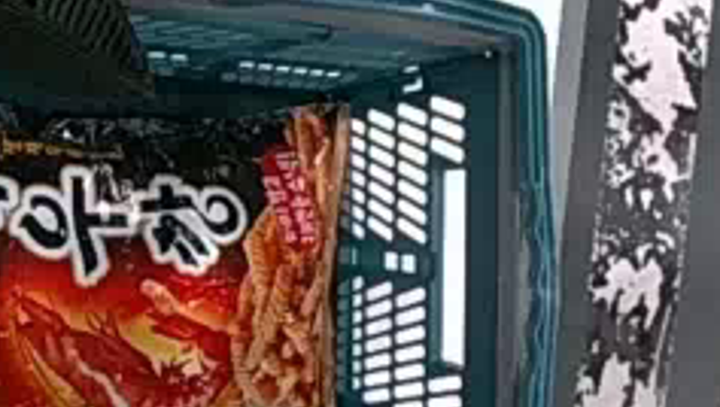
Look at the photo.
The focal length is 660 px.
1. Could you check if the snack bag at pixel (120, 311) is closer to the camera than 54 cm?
Yes
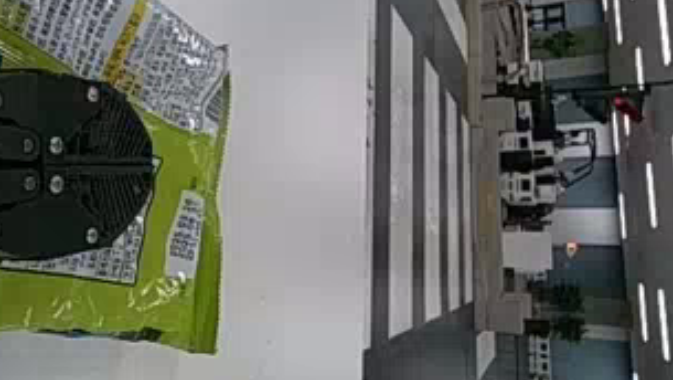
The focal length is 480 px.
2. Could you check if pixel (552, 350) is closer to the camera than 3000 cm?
Yes
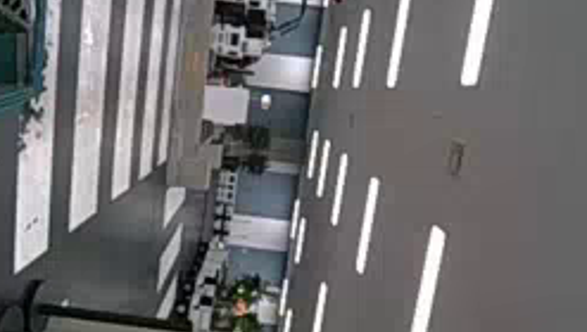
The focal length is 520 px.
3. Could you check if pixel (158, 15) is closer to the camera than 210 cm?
No
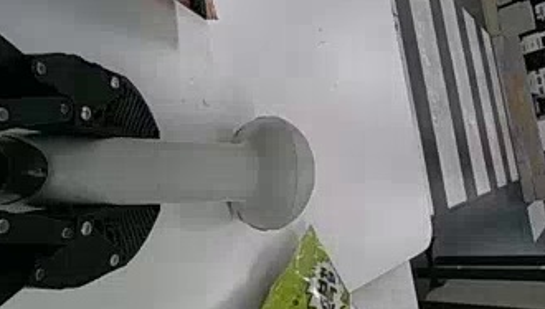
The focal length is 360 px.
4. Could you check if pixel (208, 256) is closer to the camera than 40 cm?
Yes
